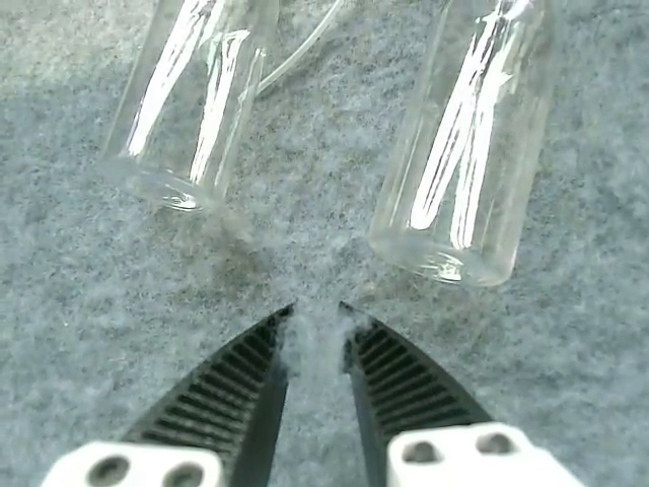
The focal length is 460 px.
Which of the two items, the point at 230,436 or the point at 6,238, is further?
the point at 6,238

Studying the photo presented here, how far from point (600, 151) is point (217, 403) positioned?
14.7 cm

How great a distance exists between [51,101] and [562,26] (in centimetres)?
21.1

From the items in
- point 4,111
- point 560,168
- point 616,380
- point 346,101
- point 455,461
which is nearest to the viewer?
point 455,461

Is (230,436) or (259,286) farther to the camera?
(259,286)

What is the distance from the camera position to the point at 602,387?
0.137m

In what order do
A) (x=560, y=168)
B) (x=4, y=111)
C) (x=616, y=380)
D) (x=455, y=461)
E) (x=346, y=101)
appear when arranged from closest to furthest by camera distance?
(x=455, y=461) < (x=616, y=380) < (x=560, y=168) < (x=346, y=101) < (x=4, y=111)

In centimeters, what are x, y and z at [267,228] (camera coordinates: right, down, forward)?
(-2.1, -0.5, 16.8)

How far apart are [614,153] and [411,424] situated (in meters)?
0.124

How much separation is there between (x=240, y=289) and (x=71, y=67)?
0.433 feet

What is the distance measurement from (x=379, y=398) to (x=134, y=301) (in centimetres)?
10.8

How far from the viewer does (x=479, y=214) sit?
15.7cm

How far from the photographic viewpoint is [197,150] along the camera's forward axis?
0.182m

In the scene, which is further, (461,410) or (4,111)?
(4,111)

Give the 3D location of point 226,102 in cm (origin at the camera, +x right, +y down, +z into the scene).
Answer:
(-4.0, -5.7, 18.6)

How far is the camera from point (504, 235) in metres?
0.154

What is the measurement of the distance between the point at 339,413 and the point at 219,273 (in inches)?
2.52

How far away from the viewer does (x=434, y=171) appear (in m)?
0.164

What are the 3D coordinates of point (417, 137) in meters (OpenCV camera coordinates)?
(0.034, -0.039, 0.169)

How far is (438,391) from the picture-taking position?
97mm

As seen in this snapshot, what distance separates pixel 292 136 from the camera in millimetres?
177

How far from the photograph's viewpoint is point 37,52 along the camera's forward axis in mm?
210

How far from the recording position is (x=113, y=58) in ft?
0.660
